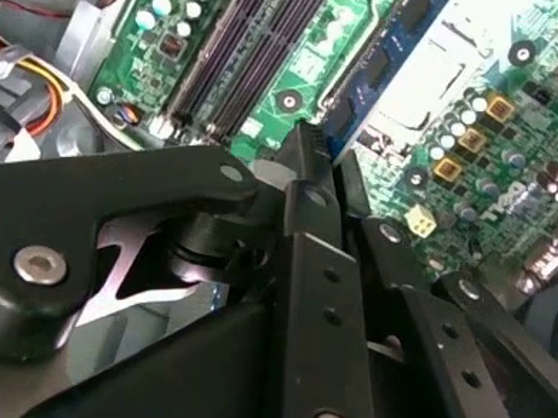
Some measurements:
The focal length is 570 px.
Tell me how far into the scene point 554,328 sits, measured from the camera. (in centimetres)
=> 24.2 cm
how far is it point 398,197 to point 455,343
(in centimetres)
=> 20.1 cm
distance camera point 66,70
(in centimetres)
=> 25.8 cm
Depth check: is point 388,281 in front of point 59,43 from the camera's point of view?
=> yes
What is the Euclidean distance between point 59,43 and point 357,217 (centimetres)?
=> 19.6 cm
Please report the distance between the lens and point 398,197. (in centimetres)
=> 28.7 cm
Point 455,343 vs point 357,217: is the first one farther from the camera?
=> no
